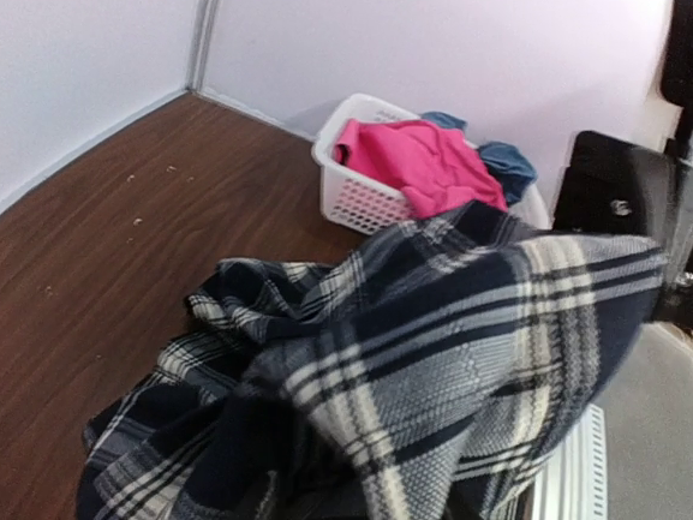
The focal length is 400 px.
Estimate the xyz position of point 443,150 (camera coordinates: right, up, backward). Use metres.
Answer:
(0.148, 0.168, -0.593)

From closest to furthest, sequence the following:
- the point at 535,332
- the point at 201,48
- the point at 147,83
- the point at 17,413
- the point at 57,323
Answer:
the point at 535,332
the point at 17,413
the point at 57,323
the point at 147,83
the point at 201,48

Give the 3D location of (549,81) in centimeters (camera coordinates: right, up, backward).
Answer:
(32.5, 29.3, -55.4)

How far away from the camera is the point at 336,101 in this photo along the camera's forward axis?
69.2cm

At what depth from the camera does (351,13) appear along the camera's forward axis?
0.585 metres

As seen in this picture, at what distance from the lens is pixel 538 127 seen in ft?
2.000

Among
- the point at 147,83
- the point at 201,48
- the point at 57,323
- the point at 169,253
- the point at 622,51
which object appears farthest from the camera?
the point at 201,48

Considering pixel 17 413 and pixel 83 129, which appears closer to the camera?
pixel 17 413

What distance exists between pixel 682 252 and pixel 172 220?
18.88 inches

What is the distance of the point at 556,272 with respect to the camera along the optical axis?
9.5 centimetres

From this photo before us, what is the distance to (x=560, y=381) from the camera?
87mm

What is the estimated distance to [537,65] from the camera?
54.7 centimetres

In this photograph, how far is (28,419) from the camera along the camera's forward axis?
9.88 inches

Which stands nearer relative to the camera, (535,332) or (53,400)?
(535,332)

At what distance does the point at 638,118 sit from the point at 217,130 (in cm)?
70.2

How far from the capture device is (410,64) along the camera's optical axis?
2.012ft

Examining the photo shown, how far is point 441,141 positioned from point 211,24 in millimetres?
480

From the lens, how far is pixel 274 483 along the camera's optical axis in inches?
3.29

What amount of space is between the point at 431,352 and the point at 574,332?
3.9 cm

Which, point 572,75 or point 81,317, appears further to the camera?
point 572,75

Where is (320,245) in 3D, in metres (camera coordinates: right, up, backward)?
(-0.033, 0.018, -0.506)

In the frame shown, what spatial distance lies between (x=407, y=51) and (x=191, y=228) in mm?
442

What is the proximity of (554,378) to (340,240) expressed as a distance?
44.4 cm
